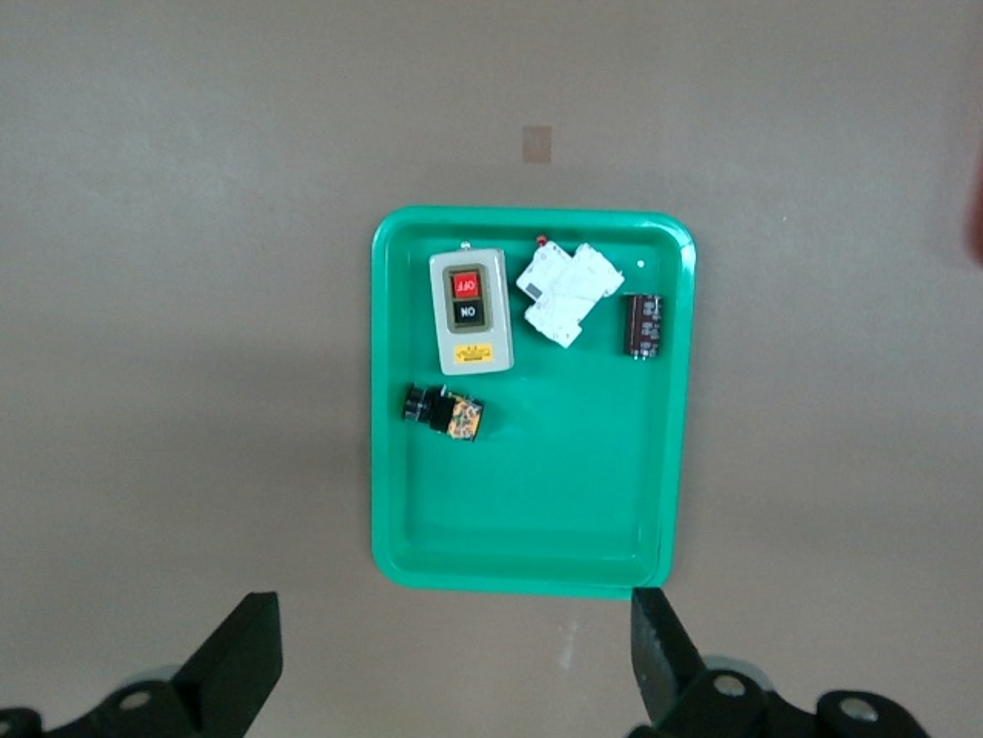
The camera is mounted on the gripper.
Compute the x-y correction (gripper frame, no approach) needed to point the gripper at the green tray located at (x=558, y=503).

Right: 2.6 inches, then down: 3.3 inches.

